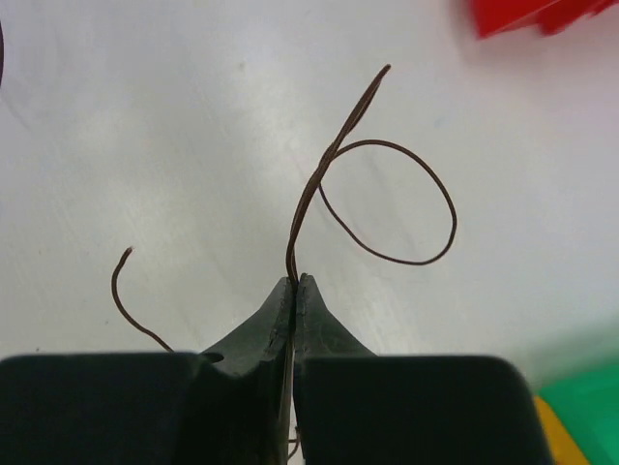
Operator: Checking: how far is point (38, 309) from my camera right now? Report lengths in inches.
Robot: approximately 8.8 in
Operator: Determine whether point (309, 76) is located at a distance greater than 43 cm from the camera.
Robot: nope
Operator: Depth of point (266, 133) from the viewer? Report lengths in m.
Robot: approximately 0.218 m
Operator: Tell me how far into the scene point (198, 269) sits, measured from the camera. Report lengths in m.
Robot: approximately 0.222 m
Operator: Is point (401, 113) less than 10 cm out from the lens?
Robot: nope
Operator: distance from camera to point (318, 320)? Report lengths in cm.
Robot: approximately 9.7 cm
